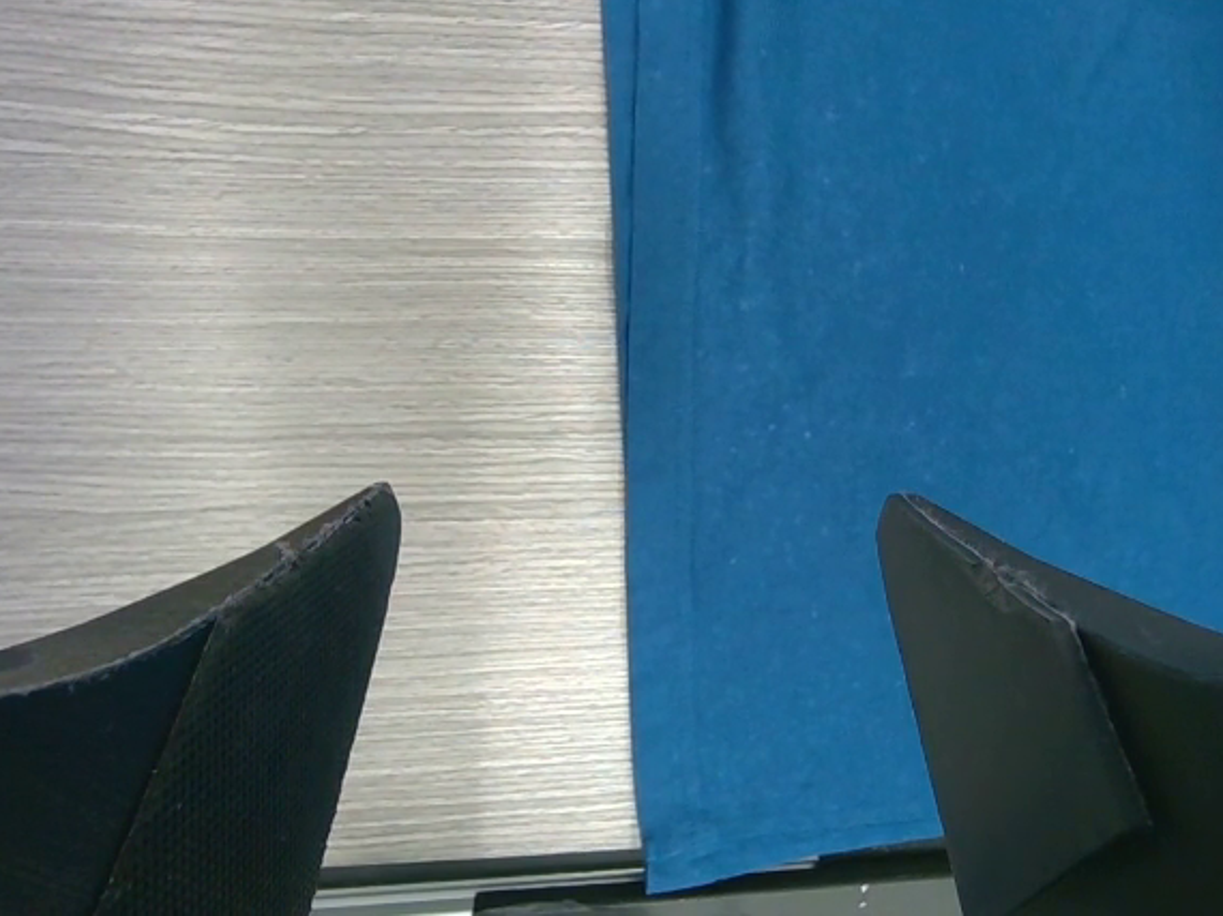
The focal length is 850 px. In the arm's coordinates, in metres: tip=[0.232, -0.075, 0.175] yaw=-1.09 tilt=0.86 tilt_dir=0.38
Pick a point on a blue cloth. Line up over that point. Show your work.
Blue cloth: pixel (979, 164)
Going straight down, the gripper lands at: (596, 447)
Offset right in the image ≈ 0.145 m
Offset up in the image ≈ 0.108 m
Image right, in the arm's axes = (cos(yaw), sin(yaw)) = (cos(-1.09), sin(-1.09)) = (0.462, -0.887)
Image up, in the arm's axes = (-sin(yaw), cos(yaw)) = (0.887, 0.462)
Move = offset right × image right + offset up × image up = 0.145 × (0.462, -0.887) + 0.108 × (0.887, 0.462) = (0.163, -0.079) m
Target = tip + move = (0.232, -0.075) + (0.163, -0.079) = (0.395, -0.154) m
Distance to move = √(0.163² + (-0.079)²) = 0.181 m
Lined up to begin with (within 0.02 m)? 0.181 ≥ 0.02, so no
